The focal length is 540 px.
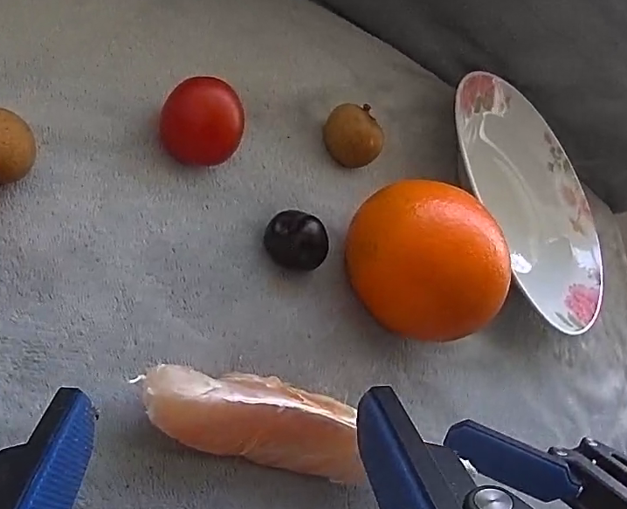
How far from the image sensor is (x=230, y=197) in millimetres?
208

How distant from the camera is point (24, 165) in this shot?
0.480 feet

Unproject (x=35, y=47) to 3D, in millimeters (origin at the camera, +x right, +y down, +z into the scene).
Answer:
(-103, -80, 174)

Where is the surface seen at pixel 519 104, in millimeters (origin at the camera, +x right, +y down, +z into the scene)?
(156, -110, 370)

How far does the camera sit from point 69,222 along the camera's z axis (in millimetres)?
163

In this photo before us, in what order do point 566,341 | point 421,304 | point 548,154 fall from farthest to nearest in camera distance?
point 548,154, point 566,341, point 421,304

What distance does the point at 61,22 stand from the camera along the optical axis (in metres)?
0.184

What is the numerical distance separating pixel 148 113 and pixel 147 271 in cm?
6.5

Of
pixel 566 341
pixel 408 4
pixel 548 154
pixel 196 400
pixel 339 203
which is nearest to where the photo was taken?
pixel 196 400

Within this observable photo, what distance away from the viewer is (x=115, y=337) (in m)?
0.161

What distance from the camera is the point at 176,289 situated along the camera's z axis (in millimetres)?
181

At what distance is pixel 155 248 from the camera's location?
0.591ft

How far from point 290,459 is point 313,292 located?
0.072m

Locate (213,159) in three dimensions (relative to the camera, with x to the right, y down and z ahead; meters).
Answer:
(-0.036, -0.035, 0.194)

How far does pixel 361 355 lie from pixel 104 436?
114 millimetres

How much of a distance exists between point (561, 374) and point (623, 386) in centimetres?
13.4

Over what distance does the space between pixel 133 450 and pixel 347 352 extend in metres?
0.099

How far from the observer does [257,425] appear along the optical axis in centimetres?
15.1

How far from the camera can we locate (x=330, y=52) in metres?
0.285

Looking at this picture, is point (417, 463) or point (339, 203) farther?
point (339, 203)

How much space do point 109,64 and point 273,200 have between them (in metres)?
0.088

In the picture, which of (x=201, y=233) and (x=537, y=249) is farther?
(x=537, y=249)

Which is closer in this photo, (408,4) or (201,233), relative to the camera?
(201,233)
